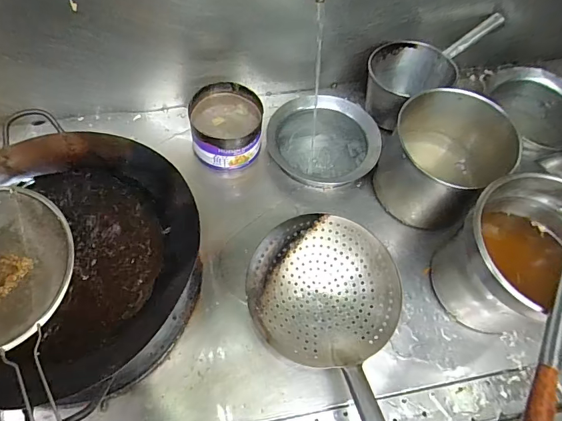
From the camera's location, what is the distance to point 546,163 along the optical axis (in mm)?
695

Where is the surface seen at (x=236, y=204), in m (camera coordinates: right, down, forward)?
(-0.093, -0.013, 0.821)

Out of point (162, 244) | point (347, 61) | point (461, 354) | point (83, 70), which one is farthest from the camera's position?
point (347, 61)

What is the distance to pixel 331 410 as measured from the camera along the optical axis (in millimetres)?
675

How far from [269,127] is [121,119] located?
0.36 metres

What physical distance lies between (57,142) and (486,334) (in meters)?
0.86

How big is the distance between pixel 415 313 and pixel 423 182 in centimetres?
24.2

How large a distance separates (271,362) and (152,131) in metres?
0.57

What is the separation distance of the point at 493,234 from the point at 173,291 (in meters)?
0.59

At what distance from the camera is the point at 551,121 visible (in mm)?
995

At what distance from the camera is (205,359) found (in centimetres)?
68.1

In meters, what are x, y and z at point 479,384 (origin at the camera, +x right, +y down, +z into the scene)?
(0.341, 0.301, 0.727)

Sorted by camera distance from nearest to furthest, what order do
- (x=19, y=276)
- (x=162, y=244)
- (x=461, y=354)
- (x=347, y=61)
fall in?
(x=19, y=276) → (x=162, y=244) → (x=461, y=354) → (x=347, y=61)

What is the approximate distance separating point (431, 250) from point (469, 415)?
28.1 centimetres

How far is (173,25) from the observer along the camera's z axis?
0.84 metres

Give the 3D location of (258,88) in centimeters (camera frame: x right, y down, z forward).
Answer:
(-5.6, -29.5, 96.2)

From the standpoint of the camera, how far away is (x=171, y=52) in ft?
2.88

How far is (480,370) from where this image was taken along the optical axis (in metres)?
0.73

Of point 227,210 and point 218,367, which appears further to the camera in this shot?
point 227,210

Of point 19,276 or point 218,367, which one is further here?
point 218,367

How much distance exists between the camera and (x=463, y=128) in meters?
0.80

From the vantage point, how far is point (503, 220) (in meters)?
0.75

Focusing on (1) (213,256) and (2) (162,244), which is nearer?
(2) (162,244)
